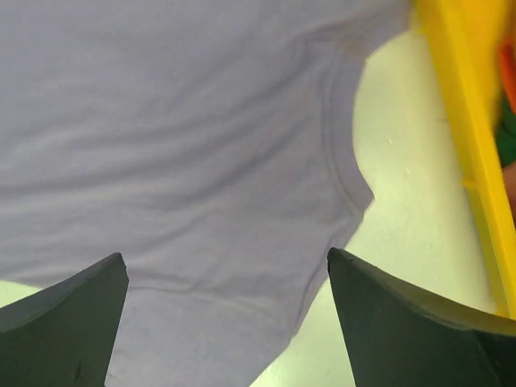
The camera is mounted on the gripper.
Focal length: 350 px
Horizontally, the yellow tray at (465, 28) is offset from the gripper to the right.
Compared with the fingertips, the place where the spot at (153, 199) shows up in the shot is higher.
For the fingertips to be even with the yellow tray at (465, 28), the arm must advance 15.0 centimeters.
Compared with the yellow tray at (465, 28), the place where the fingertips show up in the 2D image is lower.
